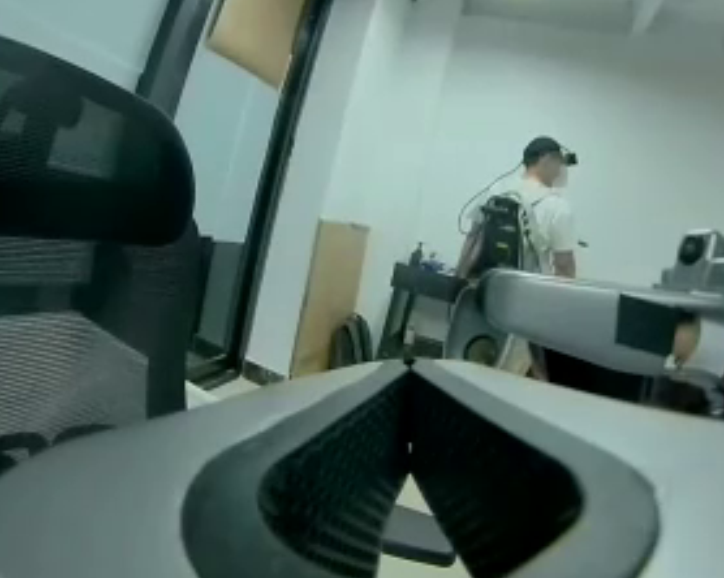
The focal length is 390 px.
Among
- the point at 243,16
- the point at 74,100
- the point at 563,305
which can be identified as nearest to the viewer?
the point at 563,305

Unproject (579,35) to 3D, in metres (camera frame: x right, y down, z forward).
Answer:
(1.498, -1.696, 2.063)

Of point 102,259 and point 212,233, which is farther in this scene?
point 212,233

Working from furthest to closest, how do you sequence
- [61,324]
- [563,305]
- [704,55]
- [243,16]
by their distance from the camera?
[704,55] > [243,16] > [61,324] > [563,305]

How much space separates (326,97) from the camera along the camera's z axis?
200.1cm

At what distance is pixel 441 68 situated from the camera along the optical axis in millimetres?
2334

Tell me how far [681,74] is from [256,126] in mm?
2772

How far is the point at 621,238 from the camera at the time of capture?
2.199 m

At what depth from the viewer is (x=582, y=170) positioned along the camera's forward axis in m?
2.218

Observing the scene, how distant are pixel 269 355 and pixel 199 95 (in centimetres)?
142.9

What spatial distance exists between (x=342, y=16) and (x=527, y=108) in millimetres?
1359

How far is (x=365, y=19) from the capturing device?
1.878m

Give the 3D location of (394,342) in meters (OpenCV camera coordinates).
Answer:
(0.193, 0.328, 2.456)

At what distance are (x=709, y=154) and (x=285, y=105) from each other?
2.736m

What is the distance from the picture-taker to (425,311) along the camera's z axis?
8.039ft

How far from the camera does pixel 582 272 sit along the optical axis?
231.9cm

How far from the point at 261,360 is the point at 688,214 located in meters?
2.791

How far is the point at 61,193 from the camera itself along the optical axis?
0.357m

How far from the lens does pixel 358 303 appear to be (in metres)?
2.757

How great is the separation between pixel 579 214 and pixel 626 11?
5.065ft

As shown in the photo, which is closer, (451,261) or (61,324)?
(61,324)

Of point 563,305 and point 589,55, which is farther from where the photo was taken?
point 589,55

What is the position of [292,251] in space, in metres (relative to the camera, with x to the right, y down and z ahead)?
(-0.377, -0.198, 2.165)
